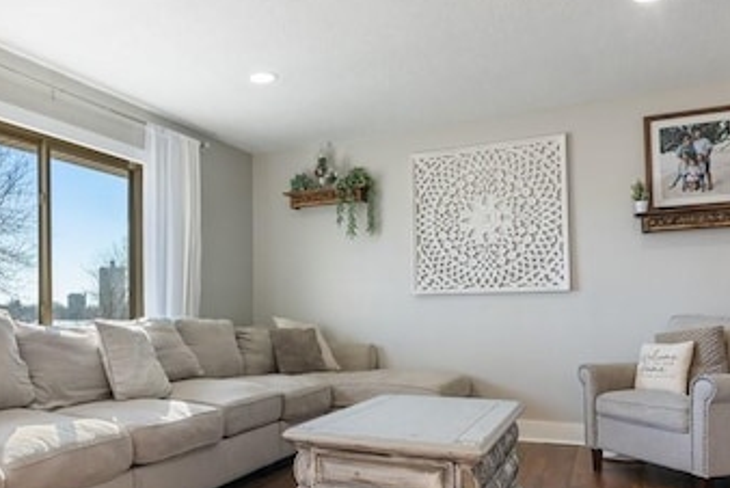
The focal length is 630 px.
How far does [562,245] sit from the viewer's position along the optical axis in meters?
4.66

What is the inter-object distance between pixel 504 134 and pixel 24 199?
332cm

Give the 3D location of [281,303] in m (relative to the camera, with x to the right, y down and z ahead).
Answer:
(-0.74, 0.52, 5.41)

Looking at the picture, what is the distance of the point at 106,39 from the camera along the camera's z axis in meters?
3.09

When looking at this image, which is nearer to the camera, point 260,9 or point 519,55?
point 260,9

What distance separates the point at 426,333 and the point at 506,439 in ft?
7.37

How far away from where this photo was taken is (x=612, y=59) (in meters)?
3.94

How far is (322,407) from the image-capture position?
4.09m

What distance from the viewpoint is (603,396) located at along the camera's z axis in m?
3.79

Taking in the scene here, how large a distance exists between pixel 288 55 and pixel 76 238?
170 centimetres

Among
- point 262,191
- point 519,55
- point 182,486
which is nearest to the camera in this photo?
point 182,486

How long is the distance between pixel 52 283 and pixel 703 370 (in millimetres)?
3698

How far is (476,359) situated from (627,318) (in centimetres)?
101

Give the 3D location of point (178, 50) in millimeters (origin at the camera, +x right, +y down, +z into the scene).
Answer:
(-999, -1022, 3295)

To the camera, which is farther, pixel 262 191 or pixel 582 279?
pixel 262 191

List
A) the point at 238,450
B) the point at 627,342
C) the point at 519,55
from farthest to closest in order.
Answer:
the point at 627,342 → the point at 519,55 → the point at 238,450

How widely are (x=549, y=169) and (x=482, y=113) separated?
61 cm

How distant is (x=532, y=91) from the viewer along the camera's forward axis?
4.40 metres

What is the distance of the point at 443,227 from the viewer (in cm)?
495

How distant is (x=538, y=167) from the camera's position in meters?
4.77

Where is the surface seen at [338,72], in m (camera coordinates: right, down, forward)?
(-0.18, -0.99, 3.78)

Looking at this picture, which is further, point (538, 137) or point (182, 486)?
point (538, 137)

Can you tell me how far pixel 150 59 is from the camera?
338 centimetres
